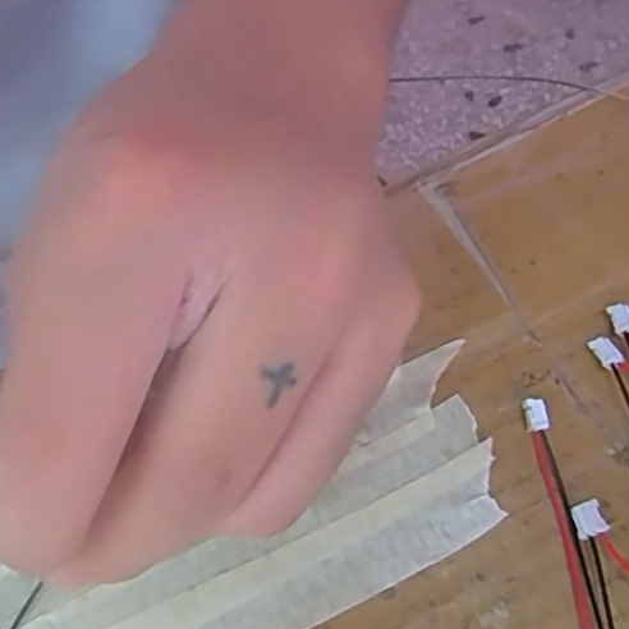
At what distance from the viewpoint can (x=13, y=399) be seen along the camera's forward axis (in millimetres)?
113

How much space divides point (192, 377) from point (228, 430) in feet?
0.034

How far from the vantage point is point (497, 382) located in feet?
0.573

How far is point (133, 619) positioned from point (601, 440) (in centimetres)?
10.8

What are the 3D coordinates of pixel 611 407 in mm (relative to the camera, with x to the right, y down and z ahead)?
(67, 21, 171)

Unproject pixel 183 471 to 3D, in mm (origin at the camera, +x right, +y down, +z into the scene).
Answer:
(-22, 26, 125)

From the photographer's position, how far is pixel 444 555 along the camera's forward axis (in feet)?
0.523

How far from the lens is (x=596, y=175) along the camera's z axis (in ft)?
0.654

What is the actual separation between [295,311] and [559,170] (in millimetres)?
112

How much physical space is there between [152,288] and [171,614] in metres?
0.079

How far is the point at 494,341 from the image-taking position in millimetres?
180

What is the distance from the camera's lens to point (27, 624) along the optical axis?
0.511 ft

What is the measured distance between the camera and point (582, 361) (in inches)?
6.94

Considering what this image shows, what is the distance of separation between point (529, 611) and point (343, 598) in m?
0.038

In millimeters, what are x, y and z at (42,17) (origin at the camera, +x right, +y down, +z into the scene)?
(-91, -99, 253)

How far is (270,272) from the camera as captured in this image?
0.116 metres

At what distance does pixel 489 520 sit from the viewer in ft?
0.530
